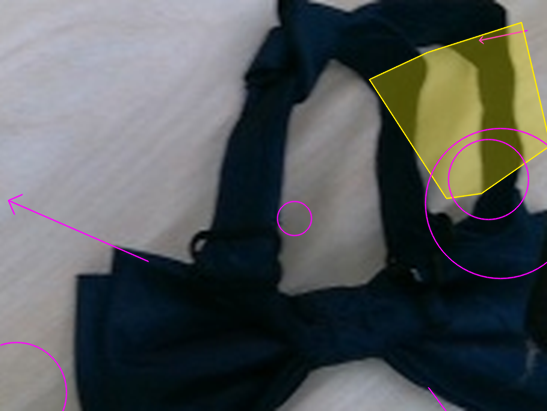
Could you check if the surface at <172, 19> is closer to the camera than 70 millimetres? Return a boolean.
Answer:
False
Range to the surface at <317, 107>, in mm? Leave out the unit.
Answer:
167
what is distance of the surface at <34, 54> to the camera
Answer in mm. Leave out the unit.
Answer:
161
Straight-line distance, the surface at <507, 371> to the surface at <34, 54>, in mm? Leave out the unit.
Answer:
141
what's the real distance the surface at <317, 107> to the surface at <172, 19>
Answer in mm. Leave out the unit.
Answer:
44
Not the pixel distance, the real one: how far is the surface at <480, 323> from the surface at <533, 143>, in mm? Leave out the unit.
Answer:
49
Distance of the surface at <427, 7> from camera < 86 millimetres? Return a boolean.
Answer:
False
